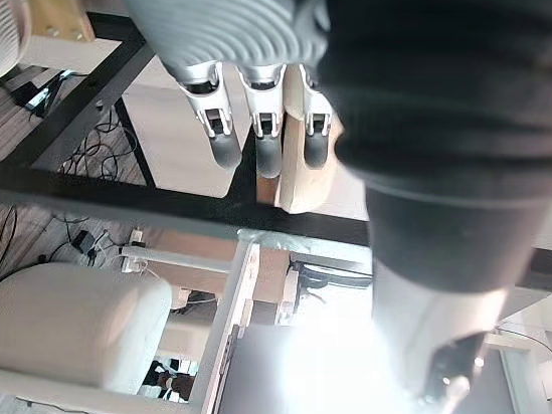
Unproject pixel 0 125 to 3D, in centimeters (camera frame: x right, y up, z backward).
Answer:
(-68.7, 20.4, -76.8)

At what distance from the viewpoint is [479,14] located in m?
0.047

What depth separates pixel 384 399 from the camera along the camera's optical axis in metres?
0.096

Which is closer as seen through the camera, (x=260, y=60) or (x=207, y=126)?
(x=260, y=60)

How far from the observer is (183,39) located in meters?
0.073

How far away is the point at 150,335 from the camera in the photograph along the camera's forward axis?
92.1 cm

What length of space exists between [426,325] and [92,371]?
0.962 meters

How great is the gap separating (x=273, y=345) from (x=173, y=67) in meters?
1.068

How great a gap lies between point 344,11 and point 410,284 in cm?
5.7

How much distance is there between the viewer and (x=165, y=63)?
3.50 inches

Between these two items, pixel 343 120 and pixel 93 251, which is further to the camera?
pixel 93 251

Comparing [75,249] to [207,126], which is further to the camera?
[75,249]

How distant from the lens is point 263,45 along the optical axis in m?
0.070

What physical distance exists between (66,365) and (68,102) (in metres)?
0.796

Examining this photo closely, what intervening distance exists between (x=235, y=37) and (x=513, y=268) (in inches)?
3.18

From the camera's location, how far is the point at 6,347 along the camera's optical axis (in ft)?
2.599

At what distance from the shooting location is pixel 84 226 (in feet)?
3.524

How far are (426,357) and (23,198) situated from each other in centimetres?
24.7

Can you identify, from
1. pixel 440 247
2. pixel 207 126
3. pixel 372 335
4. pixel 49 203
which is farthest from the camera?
pixel 49 203

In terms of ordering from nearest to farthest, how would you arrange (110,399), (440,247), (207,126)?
(440,247) → (207,126) → (110,399)

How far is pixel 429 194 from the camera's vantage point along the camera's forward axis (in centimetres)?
5.9

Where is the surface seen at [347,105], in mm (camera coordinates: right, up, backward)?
(15, 21, -62)

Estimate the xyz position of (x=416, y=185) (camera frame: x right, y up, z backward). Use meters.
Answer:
(0.028, 0.004, -0.059)
